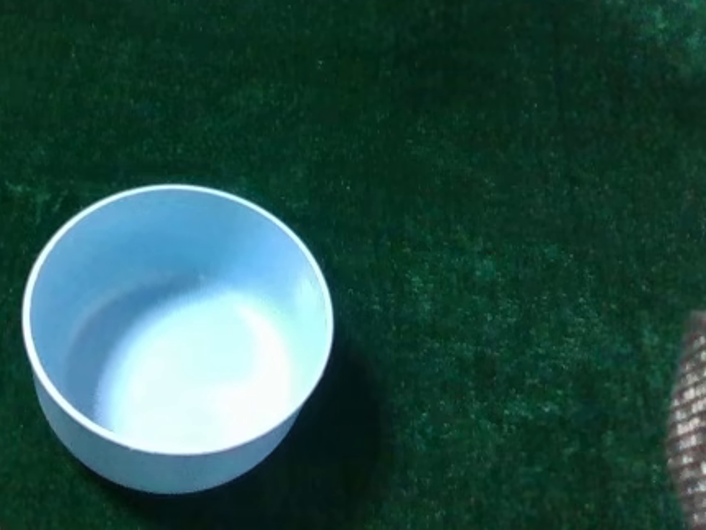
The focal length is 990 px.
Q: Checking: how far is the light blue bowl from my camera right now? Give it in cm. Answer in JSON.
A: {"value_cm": 42.2}
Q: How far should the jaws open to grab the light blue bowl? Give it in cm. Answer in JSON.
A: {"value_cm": 11.4}
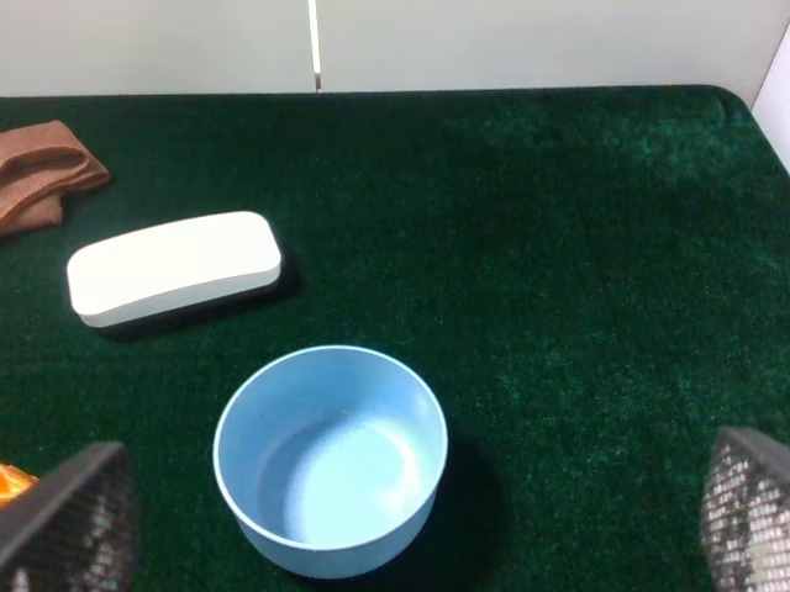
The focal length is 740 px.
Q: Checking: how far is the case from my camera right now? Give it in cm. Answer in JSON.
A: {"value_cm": 48.2}
